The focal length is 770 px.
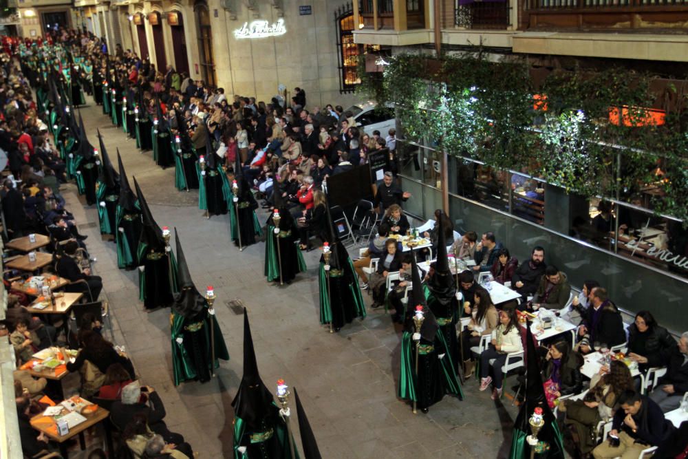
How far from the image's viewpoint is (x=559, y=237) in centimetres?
1264

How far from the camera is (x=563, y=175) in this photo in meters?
11.3

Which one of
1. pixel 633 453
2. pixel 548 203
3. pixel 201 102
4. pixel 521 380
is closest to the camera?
pixel 633 453

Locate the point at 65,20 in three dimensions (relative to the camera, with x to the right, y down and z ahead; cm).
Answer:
(-2408, -1805, 6688)

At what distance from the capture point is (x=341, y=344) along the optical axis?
11883 millimetres

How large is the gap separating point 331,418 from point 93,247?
30.3ft

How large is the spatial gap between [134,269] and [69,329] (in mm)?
3665

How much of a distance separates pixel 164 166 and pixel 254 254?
8753mm

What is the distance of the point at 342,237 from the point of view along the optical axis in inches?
623

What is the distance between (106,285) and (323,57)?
1420cm

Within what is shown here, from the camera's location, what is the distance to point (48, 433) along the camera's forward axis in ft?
28.8

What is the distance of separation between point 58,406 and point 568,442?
19.7ft

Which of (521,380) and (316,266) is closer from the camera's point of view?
(521,380)

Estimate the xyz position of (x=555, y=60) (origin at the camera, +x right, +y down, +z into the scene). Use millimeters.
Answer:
(3101, -2471, 11359)

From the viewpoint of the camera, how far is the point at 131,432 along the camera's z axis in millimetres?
7859

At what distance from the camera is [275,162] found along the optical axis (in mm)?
19188

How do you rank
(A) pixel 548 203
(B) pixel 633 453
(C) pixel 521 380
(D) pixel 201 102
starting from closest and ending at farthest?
(B) pixel 633 453 < (C) pixel 521 380 < (A) pixel 548 203 < (D) pixel 201 102

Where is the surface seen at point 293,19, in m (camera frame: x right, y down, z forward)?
(-1.71, -7.10, 26.23)

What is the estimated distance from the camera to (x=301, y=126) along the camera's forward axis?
20.7m

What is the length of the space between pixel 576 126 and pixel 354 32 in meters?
6.71

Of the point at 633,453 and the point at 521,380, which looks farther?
the point at 521,380

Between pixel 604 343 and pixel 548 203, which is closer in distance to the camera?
pixel 604 343

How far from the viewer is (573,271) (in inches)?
494
